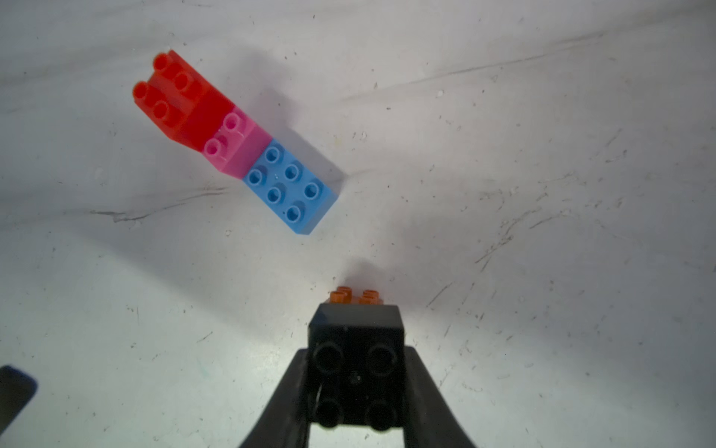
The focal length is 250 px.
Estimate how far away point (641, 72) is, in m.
0.143
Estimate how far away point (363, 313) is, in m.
0.092
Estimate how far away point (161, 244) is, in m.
0.182
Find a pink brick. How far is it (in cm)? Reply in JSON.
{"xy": [235, 148], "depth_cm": 13.5}
